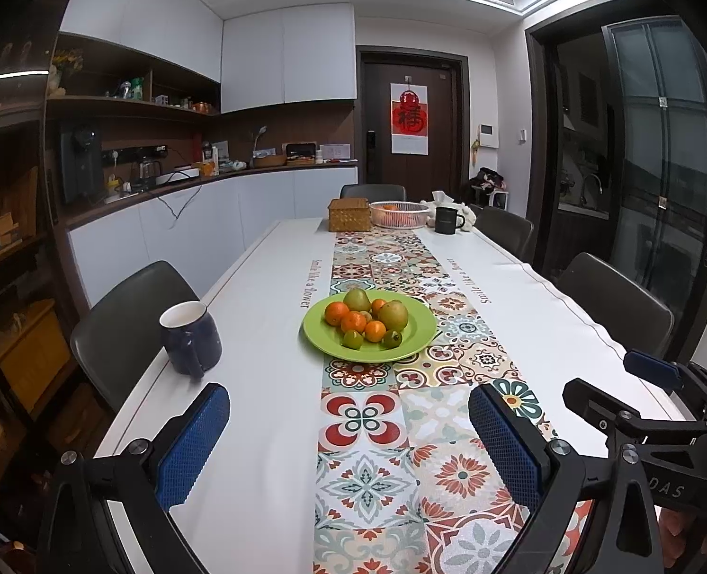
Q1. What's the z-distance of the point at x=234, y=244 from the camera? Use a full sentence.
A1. In this image, the depth of the point at x=234, y=244 is roughly 190.9 cm.

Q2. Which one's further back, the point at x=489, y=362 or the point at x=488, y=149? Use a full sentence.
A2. Checking the point at x=489, y=362 against the point at x=488, y=149, the farther from the camera turns out to be the point at x=488, y=149.

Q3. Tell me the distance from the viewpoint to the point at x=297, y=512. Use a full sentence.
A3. The scene depth at the point at x=297, y=512 is 20.5 cm.

